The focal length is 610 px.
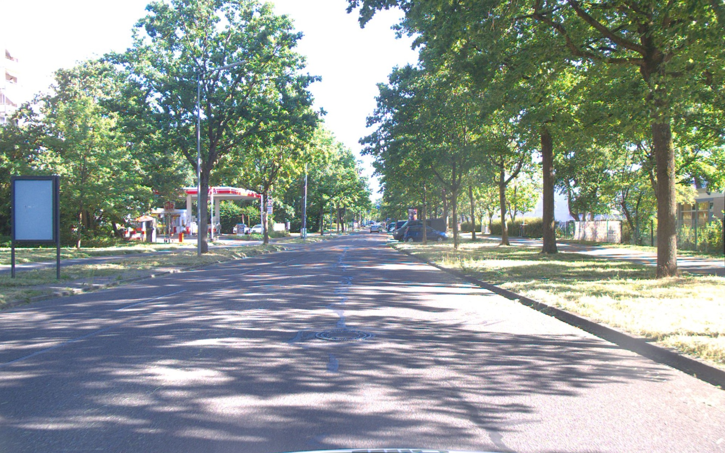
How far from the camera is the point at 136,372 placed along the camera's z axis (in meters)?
6.32

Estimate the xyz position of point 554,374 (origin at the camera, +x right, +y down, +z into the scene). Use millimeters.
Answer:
(1951, 1521, 6408)

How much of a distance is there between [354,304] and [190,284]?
722 centimetres

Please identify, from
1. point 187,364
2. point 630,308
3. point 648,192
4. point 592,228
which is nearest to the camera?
point 187,364

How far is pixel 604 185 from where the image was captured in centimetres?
4682

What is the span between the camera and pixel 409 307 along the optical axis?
11.3m

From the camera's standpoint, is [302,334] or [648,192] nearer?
[302,334]

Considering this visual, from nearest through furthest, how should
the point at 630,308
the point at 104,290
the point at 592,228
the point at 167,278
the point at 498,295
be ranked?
1. the point at 630,308
2. the point at 498,295
3. the point at 104,290
4. the point at 167,278
5. the point at 592,228

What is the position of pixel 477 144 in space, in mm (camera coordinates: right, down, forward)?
(5811, -3998, 32405)

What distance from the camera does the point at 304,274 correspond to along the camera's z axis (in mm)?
18866

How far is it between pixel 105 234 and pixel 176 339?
162ft

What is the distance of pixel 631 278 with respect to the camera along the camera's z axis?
14866mm

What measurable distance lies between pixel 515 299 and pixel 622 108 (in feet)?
65.2

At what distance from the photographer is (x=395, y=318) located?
1011 centimetres

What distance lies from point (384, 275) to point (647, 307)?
9.27 metres

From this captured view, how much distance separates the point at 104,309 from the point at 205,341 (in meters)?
5.25

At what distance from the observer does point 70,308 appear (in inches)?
495

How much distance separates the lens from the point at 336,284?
15.7m

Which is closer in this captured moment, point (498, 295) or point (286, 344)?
point (286, 344)

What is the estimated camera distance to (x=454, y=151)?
30.7 m

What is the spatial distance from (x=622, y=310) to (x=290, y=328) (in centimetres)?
538

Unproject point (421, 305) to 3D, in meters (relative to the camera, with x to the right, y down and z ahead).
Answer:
(1.02, 1.51, 11.59)
